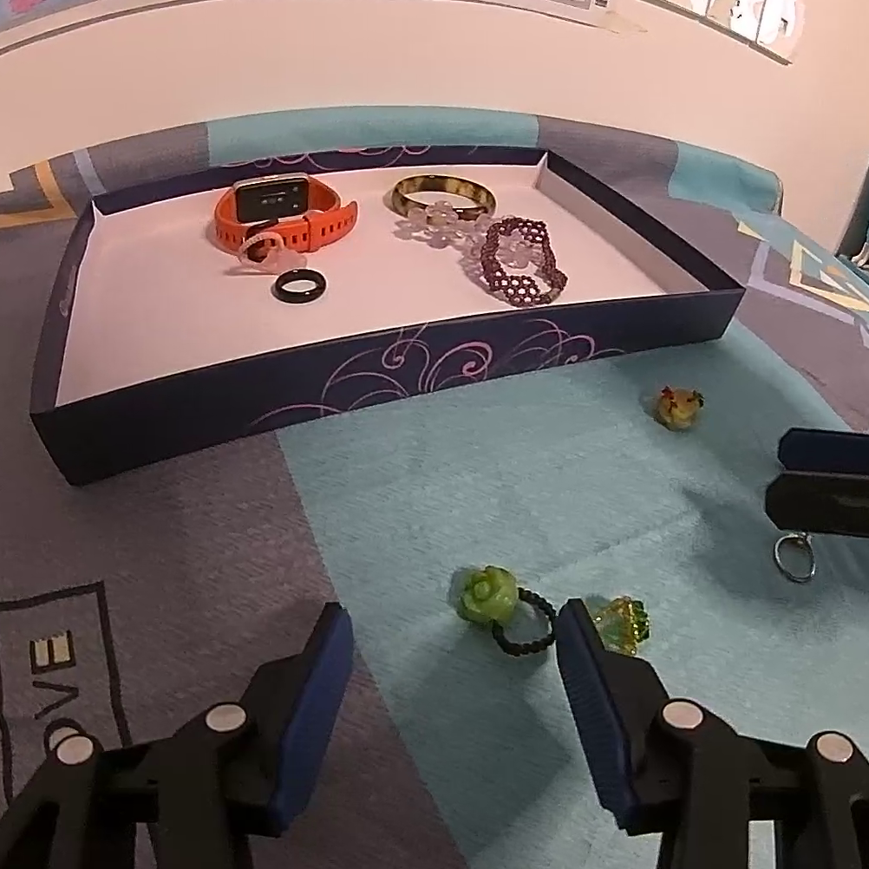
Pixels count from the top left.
The orange watch located at (x=293, y=205) and the green bead located at (x=486, y=601): distance? In millimetres, please. 238mm.
what depth is the green bead located at (x=486, y=601) at
In millimetres, please. 131mm.
width of the green bead located at (x=486, y=601)? In millimetres, please. 15mm.
